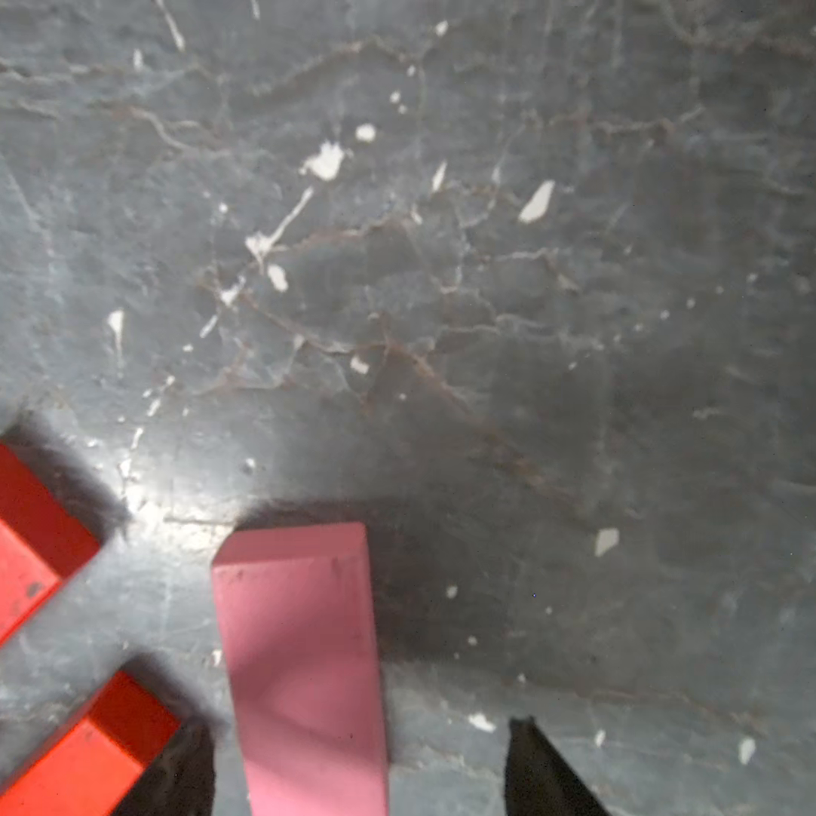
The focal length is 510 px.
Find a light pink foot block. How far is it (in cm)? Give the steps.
Position in the image: (289, 576)
Edges: (231, 692), (378, 678)
Span in the image = √((378 − 231)² + (692 − 678)²) = 148 px
Real span ≈ 2.9 cm
Depth = focal length × real span ÷ span in the image = 510 × 2.9 ÷ 148 = 10.0 cm
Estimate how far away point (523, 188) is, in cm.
8.8
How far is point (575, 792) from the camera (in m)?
0.073
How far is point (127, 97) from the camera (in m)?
0.088
